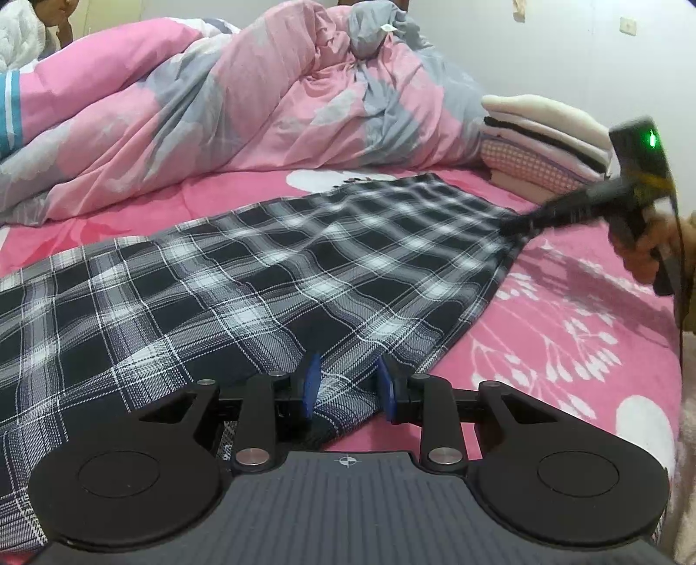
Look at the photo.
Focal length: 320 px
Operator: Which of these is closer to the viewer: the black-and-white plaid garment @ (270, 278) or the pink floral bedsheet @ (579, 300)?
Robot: The black-and-white plaid garment
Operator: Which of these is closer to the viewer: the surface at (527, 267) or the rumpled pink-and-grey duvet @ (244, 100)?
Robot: The surface at (527, 267)
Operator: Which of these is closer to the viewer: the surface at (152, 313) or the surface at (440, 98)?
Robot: The surface at (152, 313)
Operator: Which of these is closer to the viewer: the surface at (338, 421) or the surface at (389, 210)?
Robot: The surface at (338, 421)
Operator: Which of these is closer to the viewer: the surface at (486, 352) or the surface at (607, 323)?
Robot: The surface at (486, 352)
